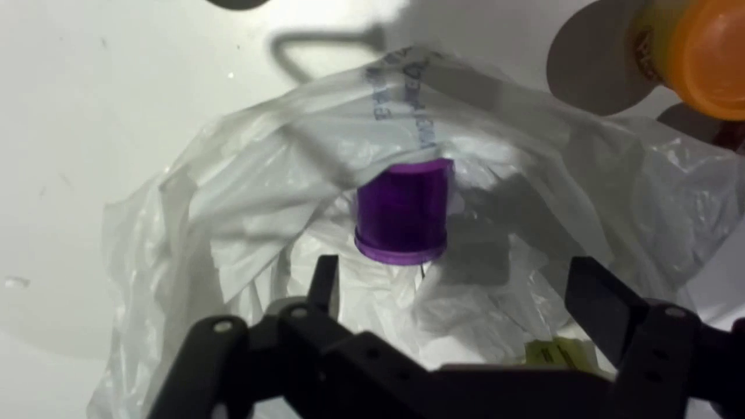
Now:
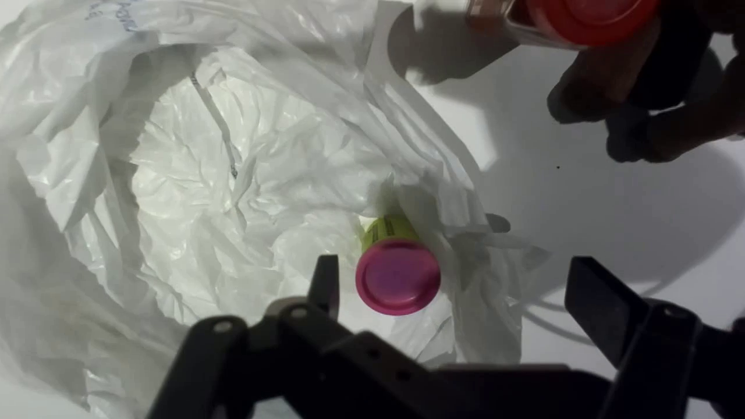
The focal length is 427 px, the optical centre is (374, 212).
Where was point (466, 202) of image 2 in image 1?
hidden
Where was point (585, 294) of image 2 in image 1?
on the gripper
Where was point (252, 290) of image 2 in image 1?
hidden
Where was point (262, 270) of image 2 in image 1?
hidden
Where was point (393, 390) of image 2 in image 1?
on the gripper
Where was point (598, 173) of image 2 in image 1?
out of view
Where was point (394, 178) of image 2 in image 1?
hidden
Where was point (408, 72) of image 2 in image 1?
hidden
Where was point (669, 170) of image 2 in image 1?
out of view
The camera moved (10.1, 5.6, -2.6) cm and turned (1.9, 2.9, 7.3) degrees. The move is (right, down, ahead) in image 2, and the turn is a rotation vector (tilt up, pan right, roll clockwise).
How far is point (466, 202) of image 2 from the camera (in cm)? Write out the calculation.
Same point in image 1: hidden, so can't triangulate
Depth by eye ≈ 22.2 cm
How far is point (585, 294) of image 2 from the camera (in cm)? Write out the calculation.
Same point in image 1: it moves with the camera, so can't triangulate
Depth by eye ≈ 14.6 cm
